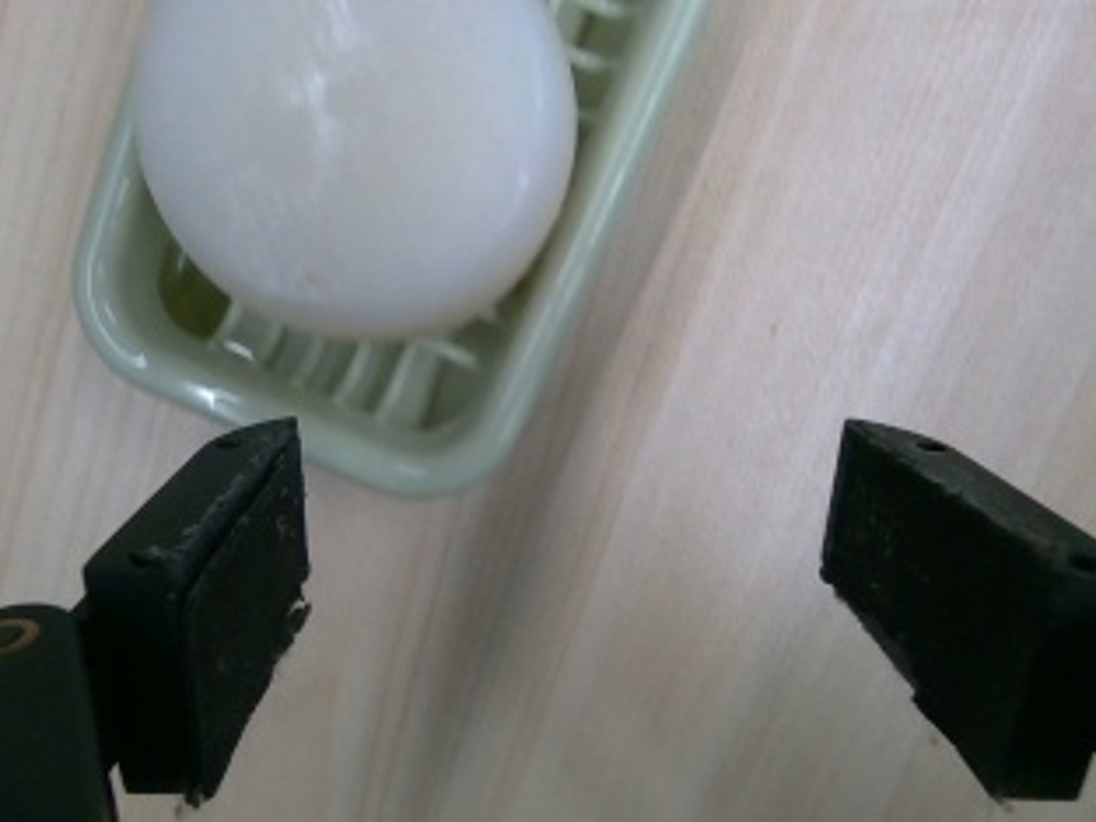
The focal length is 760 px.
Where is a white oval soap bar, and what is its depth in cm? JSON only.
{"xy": [355, 124], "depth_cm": 10.7}
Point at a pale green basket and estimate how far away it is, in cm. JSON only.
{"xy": [411, 411], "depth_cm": 14.5}
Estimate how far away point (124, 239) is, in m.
0.13
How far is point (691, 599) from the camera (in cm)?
17.0
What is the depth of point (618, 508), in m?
0.17
